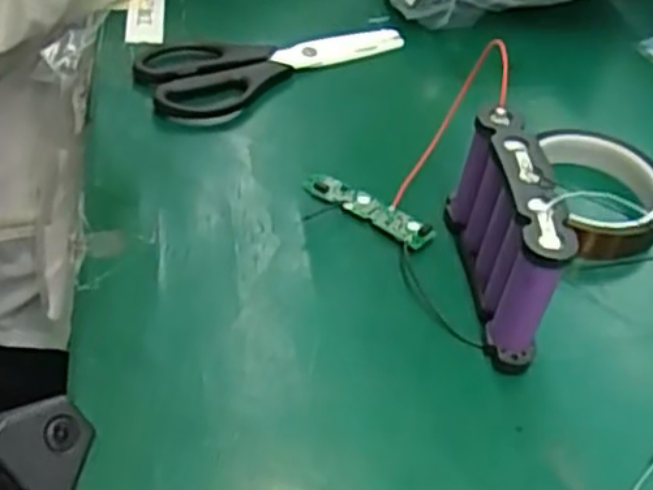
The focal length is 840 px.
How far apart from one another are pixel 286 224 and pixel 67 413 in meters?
0.230

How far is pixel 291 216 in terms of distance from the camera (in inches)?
18.81

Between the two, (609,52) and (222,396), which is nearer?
(222,396)

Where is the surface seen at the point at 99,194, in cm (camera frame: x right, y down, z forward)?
(-12.9, -2.9, 47.5)

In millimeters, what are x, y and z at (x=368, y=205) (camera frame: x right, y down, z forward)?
(24, -23, 486)

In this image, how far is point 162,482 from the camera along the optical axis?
355 mm

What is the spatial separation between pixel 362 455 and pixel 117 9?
0.408 meters

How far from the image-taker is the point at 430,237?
1.548 ft

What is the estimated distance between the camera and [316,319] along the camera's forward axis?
435 mm

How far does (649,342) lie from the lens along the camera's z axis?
465mm

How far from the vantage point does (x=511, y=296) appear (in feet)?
1.280

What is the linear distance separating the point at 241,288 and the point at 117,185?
0.099 metres

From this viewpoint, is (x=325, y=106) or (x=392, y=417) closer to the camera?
(x=392, y=417)

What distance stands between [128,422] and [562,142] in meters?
0.315

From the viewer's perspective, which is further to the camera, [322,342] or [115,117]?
[115,117]

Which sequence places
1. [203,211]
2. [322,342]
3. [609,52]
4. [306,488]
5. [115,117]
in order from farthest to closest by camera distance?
[609,52] → [115,117] → [203,211] → [322,342] → [306,488]

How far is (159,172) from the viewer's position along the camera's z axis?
486mm

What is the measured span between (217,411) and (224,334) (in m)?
0.045

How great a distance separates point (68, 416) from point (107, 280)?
0.169 m

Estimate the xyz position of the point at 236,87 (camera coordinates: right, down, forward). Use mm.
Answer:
(-60, -104, 555)

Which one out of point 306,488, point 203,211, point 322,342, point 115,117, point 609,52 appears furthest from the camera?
point 609,52

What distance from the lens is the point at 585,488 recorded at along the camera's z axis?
14.65 inches

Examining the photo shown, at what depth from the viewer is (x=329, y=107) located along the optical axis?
1.879 feet
